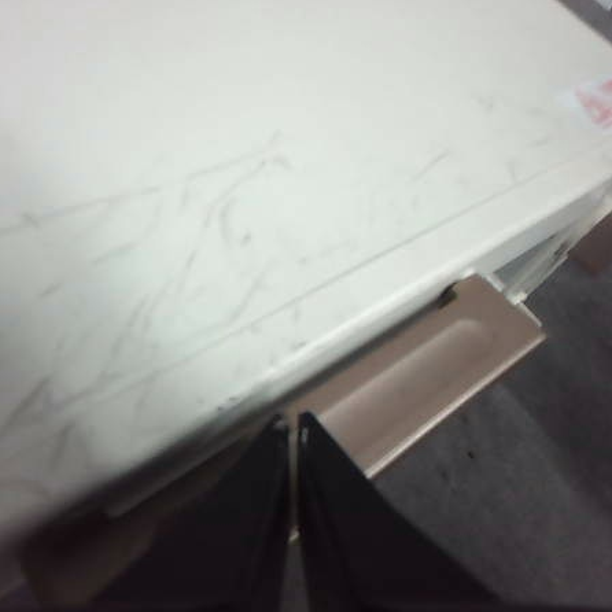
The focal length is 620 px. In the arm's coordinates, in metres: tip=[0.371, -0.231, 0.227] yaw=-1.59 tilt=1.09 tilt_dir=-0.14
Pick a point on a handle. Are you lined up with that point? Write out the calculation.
Handle: at (428, 372)
Where the gripper would land, going straight down: (294, 409)
Gap right in the image ≈ 0.036 m
Gap up in the image ≈ 0.019 m
Image right, in the arm's axes = (cos(yaw), sin(yaw)) = (cos(-1.59), sin(-1.59)) = (-0.019, -1.000)
Image up, in the arm's axes = (-sin(yaw), cos(yaw)) = (1.000, -0.019)
Move = gap right × image right + gap up × image up = 0.036 × (-0.019, -1.000) + 0.019 × (1.000, -0.019) = (0.018, -0.036) m
Goal = tip + move = (0.371, -0.231) + (0.018, -0.036) = (0.389, -0.267) m
Length of the move = √(0.018² + (-0.036)²) = 0.040 m
Lined up (within 0.02 m)? 0.040 ≥ 0.02, so no
